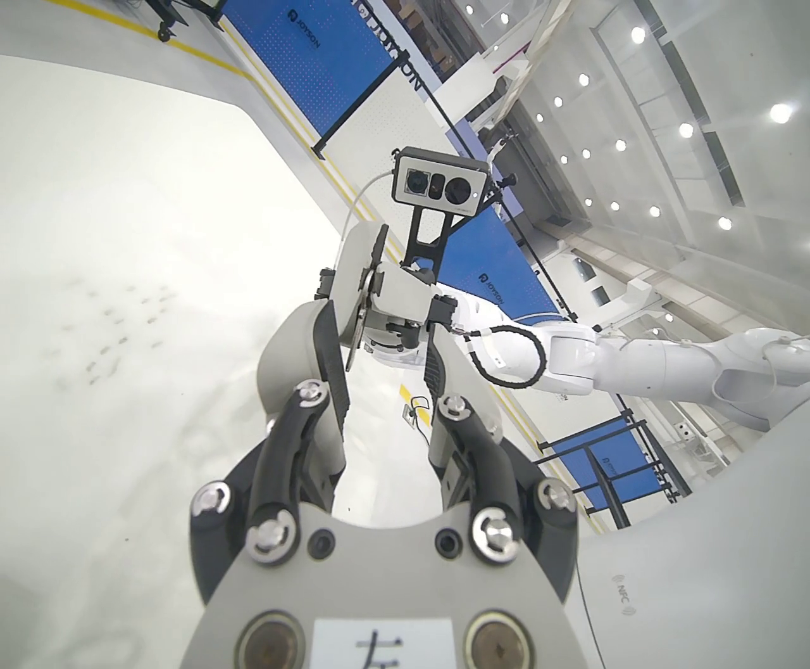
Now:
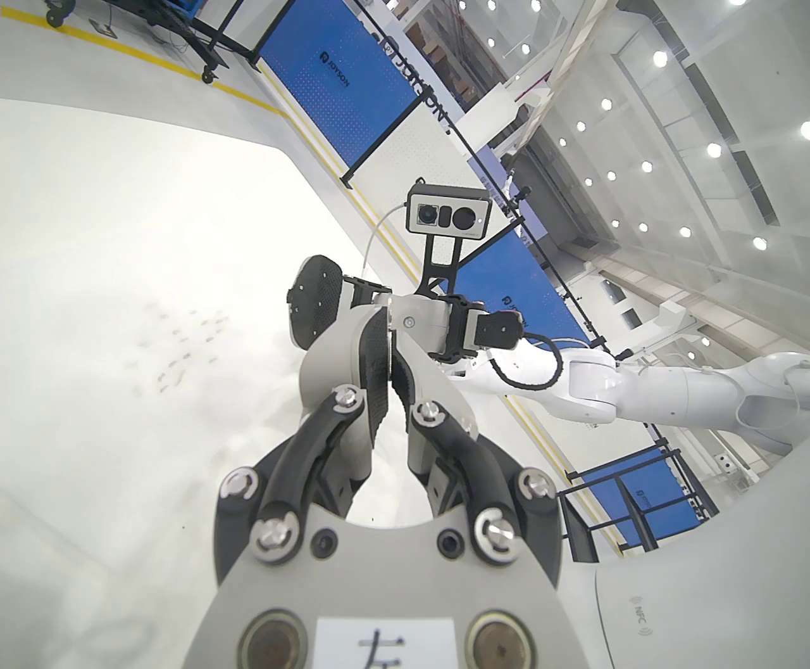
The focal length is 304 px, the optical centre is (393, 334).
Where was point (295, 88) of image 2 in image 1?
[260, 48]
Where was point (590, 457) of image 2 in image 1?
[560, 428]
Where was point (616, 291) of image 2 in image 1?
[586, 268]
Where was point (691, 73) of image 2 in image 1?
[667, 51]
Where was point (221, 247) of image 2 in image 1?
[166, 213]
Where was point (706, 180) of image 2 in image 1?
[677, 159]
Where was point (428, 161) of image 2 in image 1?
[404, 132]
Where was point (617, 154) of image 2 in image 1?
[593, 132]
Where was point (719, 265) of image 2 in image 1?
[685, 244]
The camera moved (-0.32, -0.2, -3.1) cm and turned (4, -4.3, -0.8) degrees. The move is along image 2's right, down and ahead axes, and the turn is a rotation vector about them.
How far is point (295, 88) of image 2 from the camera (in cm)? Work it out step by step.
Match in image 1: (260, 48)
Lens distortion: too large to triangulate
Depth by eye ≈ 262.6 cm
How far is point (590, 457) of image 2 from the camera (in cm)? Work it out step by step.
Match in image 1: (560, 428)
Lens distortion: small
Without the rotation = (560, 428) rotated by (-4, 4.3, 0.8) degrees = (594, 460)
Disparity in x = 594 - 590 = 4 px, too small to triangulate
Depth by eye ≈ 339.2 cm
